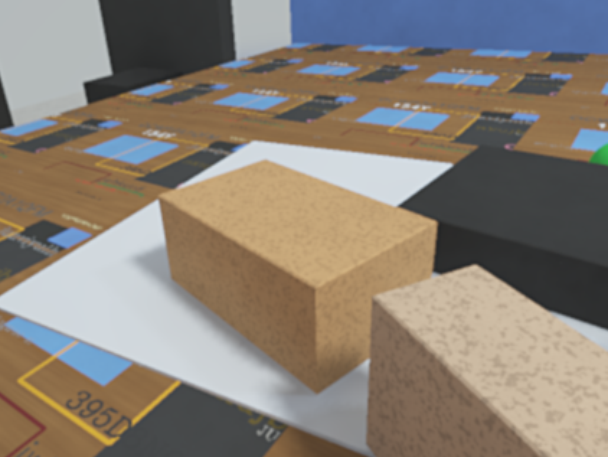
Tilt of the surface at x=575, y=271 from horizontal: 90 degrees
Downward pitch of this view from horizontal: 28 degrees
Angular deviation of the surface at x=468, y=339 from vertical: 90 degrees
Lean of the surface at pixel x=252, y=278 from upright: 0 degrees
